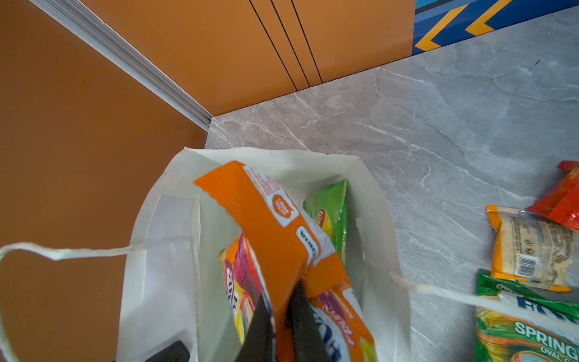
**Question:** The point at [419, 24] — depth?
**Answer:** 15.6 inches.

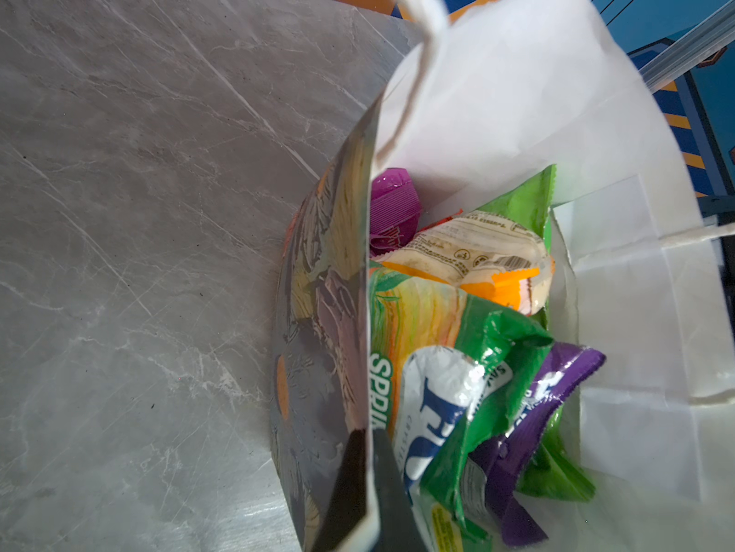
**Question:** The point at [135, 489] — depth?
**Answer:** 10.4 inches.

